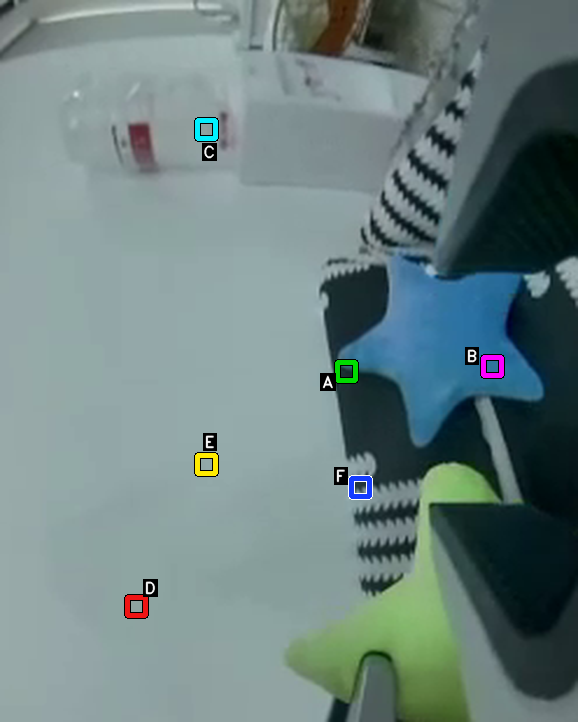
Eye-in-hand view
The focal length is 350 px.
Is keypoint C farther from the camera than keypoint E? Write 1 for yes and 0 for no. 1
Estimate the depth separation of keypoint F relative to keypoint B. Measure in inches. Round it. 4
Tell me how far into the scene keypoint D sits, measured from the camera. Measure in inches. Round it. 21
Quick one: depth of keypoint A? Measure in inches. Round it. 29
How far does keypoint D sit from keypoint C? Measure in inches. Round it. 45
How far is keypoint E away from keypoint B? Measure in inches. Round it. 22
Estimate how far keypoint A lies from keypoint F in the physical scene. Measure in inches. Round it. 9
